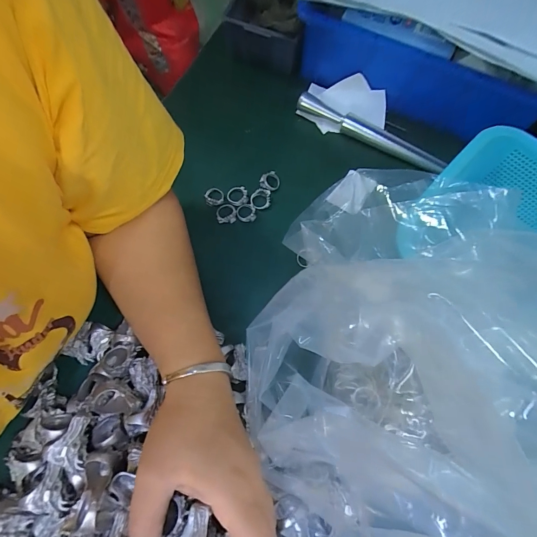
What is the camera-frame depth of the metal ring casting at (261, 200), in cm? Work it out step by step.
Edge pixels: (260, 187), (260, 210)
Real size across the view ≈ 2.6 cm
Apparent size = 210 − 187 = 23 px
Focal length ≈ 330 px
Distance = focal length × real size / apparent size = 330 × 2.6 / 23 = 37.3 cm
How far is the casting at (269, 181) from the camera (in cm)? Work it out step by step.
Edge pixels: (259, 181), (280, 181)
Real size across the view ≈ 2.4 cm
Apparent size = 280 − 259 = 21 px
Distance = focal length × real size / apparent size = 330 × 2.4 / 21 = 37.7 cm
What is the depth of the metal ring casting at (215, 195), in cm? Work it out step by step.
Edge pixels: (204, 196), (224, 196)
Real size across the view ≈ 2.3 cm
Apparent size = 224 − 204 = 20 px
Distance = focal length × real size / apparent size = 330 × 2.3 / 20 = 37.9 cm
